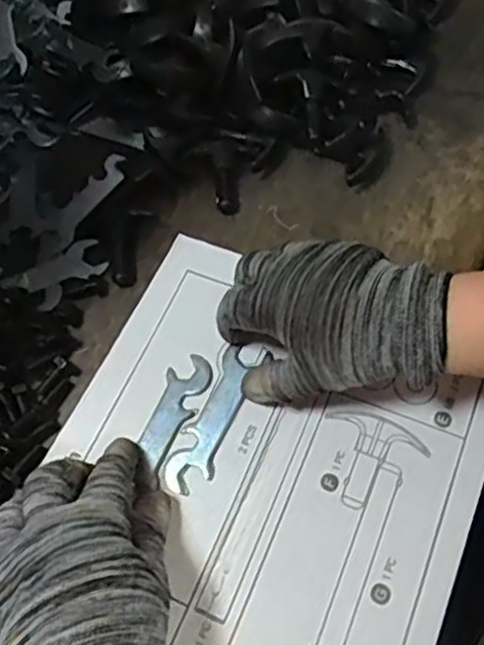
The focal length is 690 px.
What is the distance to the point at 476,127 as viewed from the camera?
485mm

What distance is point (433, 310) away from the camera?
0.332 meters

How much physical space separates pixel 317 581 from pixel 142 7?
0.415 m

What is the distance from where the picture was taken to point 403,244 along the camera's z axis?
44.8cm

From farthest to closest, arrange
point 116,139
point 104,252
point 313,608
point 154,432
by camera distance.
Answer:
point 116,139, point 104,252, point 154,432, point 313,608

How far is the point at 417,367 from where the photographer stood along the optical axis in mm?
334

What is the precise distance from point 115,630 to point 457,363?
0.197 metres

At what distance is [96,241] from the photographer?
1.529 ft

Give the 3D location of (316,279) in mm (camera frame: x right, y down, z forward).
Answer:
(39, -22, 353)

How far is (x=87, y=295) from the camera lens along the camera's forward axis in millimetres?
452

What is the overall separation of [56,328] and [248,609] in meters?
0.203

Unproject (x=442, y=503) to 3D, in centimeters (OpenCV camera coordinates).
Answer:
(10.6, 9.5, 36.4)

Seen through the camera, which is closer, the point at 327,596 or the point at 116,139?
the point at 327,596

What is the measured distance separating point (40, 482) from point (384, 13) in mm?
383

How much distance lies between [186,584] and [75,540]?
77mm

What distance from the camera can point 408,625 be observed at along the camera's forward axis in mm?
341

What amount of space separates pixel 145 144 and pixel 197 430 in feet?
0.699

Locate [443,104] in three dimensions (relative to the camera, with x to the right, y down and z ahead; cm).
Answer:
(14.9, -16.2, 50.1)

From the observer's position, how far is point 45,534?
317 millimetres

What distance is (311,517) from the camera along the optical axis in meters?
0.369

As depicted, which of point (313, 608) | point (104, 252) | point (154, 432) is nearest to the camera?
point (313, 608)

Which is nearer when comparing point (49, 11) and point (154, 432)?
point (154, 432)

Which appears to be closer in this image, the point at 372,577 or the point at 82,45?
the point at 372,577
